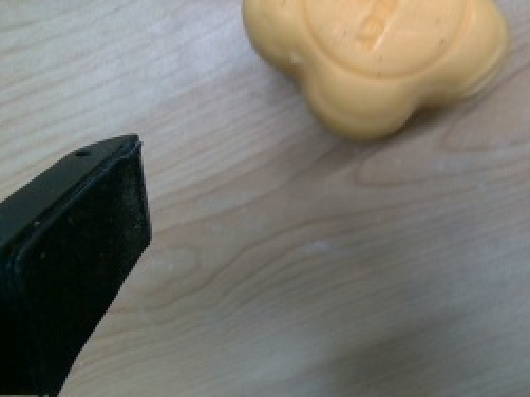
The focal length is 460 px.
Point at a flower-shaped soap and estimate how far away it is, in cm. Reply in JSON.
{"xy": [372, 20], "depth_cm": 10.0}
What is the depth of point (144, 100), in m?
0.139
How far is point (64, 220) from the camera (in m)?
0.066
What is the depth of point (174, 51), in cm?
13.7
